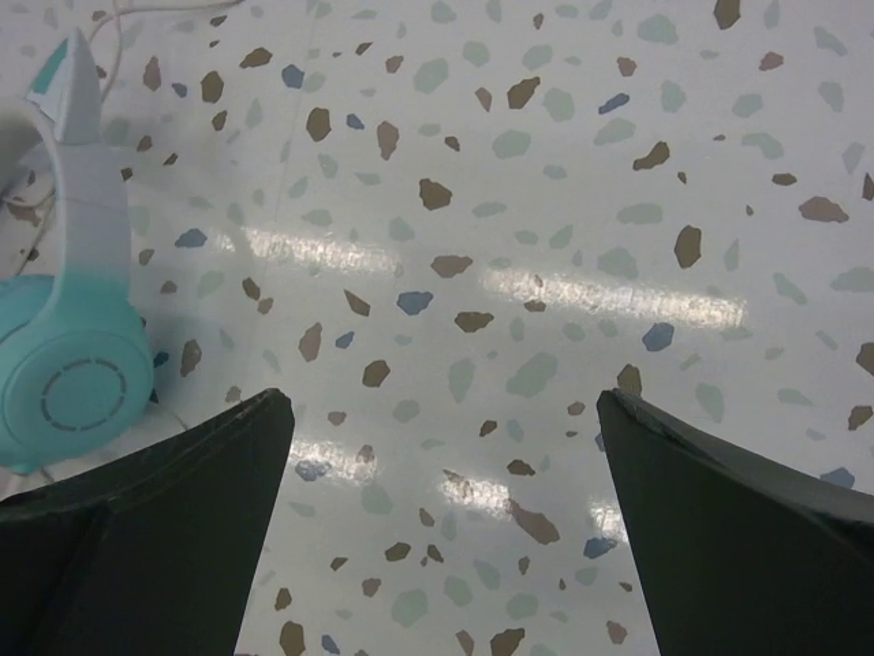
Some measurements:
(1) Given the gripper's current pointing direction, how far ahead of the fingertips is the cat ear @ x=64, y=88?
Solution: Still 0.133m.
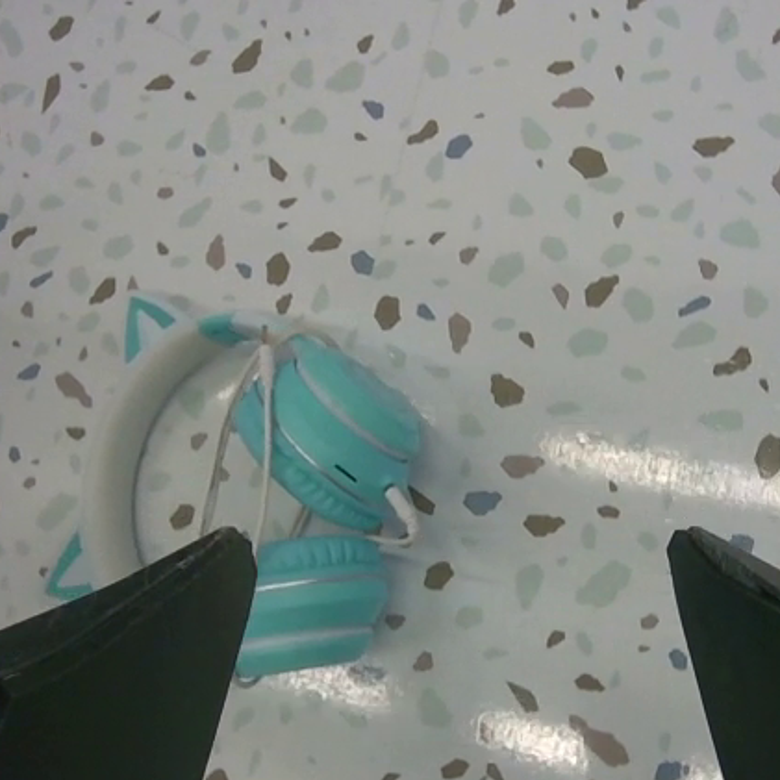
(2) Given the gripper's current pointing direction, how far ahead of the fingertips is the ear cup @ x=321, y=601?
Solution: Still 0.062m.
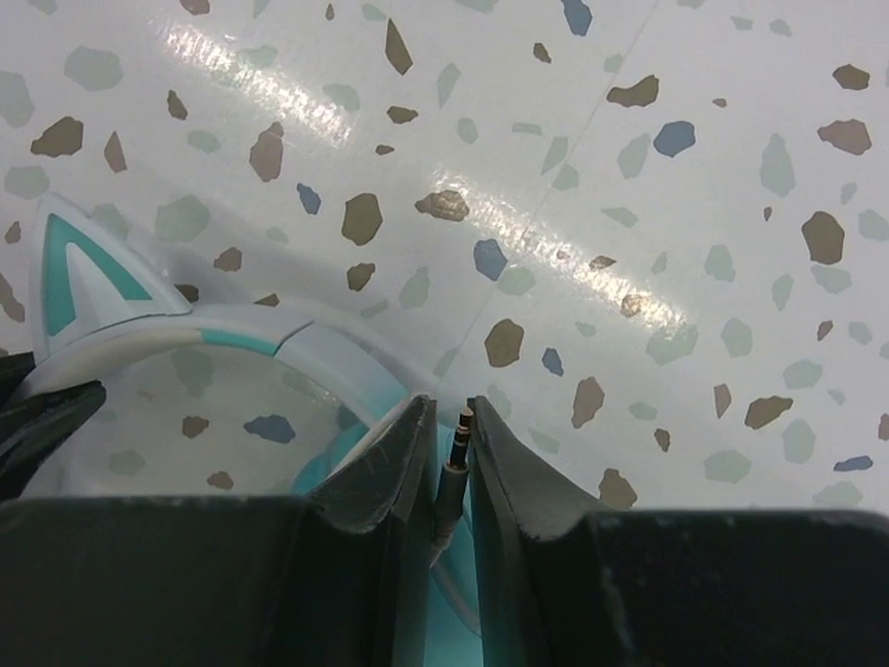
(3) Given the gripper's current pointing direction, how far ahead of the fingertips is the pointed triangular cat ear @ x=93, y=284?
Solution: Still 0.032m.
